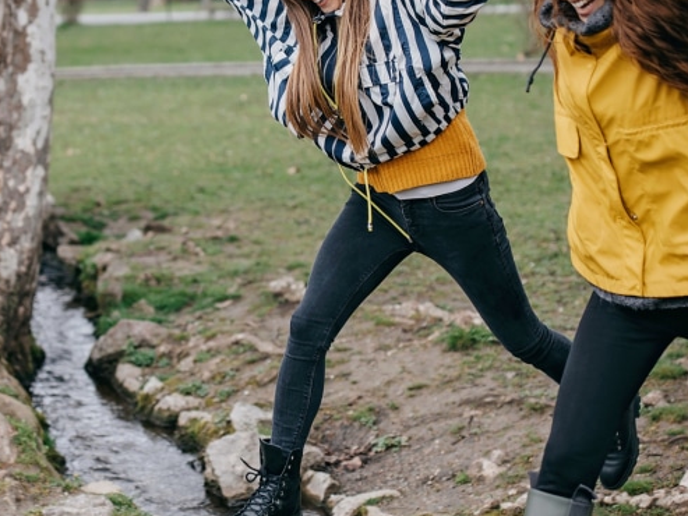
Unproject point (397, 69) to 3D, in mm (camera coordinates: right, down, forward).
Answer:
(173, -632, 4062)

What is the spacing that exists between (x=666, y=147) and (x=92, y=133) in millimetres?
14133

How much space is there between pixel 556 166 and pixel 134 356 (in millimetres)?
6020

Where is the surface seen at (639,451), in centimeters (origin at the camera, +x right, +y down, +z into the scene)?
(126, 83, 538)

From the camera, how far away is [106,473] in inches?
252

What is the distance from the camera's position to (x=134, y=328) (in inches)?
329

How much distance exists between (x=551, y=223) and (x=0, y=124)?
447 centimetres

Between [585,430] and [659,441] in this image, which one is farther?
[659,441]

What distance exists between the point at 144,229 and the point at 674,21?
8.19 m

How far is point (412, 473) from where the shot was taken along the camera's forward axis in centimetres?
586

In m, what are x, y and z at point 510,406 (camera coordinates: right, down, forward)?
(0.82, 0.74, 6.18)

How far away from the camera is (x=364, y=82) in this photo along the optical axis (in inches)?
161

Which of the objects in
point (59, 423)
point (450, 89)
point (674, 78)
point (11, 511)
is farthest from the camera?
point (59, 423)

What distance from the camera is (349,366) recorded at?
23.7ft

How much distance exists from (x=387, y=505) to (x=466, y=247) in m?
1.77

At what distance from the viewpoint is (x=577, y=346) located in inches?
141

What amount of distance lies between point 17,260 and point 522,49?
18935 mm

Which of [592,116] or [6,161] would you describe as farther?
[6,161]

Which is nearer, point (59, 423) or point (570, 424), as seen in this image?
point (570, 424)

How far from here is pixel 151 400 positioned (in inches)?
292

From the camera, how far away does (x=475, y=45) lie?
2787 cm

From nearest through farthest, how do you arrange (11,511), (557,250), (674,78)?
(674,78) < (11,511) < (557,250)

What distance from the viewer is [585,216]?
3.58 metres
